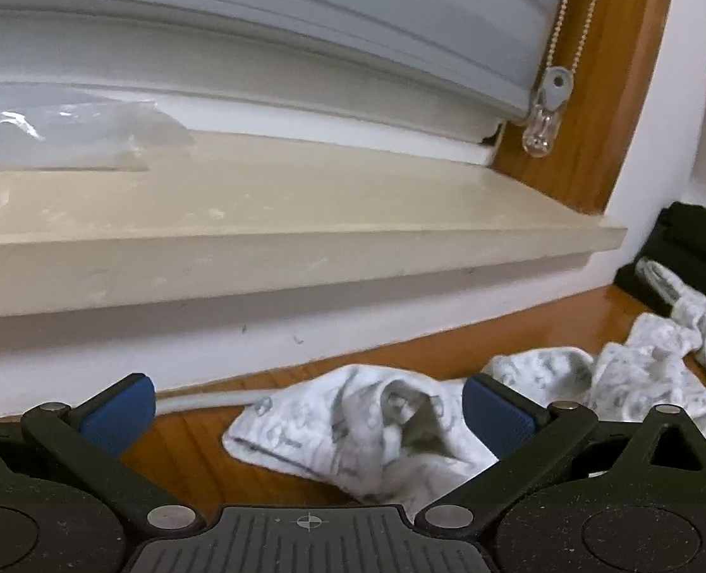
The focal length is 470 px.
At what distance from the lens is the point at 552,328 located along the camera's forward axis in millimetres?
444

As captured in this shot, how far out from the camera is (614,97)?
1.178 ft

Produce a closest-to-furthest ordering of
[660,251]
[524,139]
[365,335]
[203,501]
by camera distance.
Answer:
[203,501] < [365,335] < [524,139] < [660,251]

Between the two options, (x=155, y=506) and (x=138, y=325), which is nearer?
(x=155, y=506)

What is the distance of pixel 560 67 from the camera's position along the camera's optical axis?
367 millimetres

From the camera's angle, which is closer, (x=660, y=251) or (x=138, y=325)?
(x=138, y=325)

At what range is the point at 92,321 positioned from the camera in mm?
179

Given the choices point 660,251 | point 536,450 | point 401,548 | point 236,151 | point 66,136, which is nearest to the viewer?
point 401,548

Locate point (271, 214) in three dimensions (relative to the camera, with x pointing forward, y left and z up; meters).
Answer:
(0.177, 0.031, 0.027)

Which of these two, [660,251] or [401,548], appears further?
[660,251]

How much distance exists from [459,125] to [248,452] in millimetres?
328

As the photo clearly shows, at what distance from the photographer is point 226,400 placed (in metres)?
0.225

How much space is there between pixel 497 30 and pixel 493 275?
201 mm

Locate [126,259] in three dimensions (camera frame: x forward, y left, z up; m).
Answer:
(0.132, 0.069, 0.008)

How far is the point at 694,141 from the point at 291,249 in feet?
2.839

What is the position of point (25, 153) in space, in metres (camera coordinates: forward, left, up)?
(0.141, 0.121, 0.049)

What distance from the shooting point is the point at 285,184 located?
0.702ft

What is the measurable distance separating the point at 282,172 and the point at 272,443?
0.426 ft

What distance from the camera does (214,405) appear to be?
8.74 inches

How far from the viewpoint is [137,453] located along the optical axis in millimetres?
185

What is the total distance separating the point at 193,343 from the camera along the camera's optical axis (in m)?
0.221

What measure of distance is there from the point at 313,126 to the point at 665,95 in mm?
485

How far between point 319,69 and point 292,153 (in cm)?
6.2
